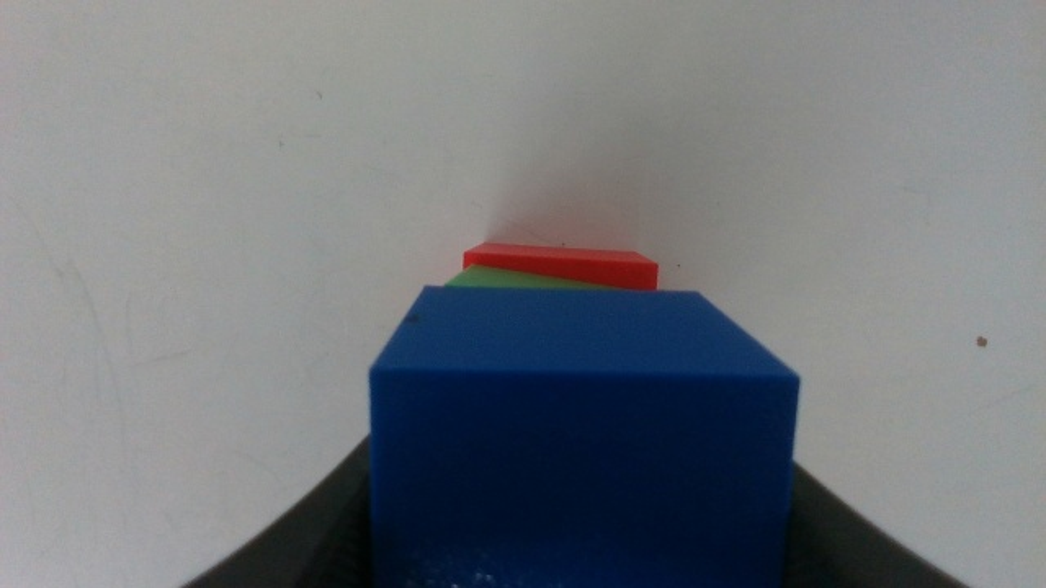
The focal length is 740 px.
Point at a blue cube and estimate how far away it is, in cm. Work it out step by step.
Location: (582, 428)
Endpoints: (370, 436), (793, 436)
Size in the image = 793 - 370 = 423 px
Actual size ≈ 5.0 cm
Depth = focal length × actual size / size in the image = 740 × 5.0 / 423 = 8.7 cm
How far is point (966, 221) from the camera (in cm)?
22.5
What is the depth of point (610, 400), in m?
0.085
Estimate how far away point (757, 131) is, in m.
0.226
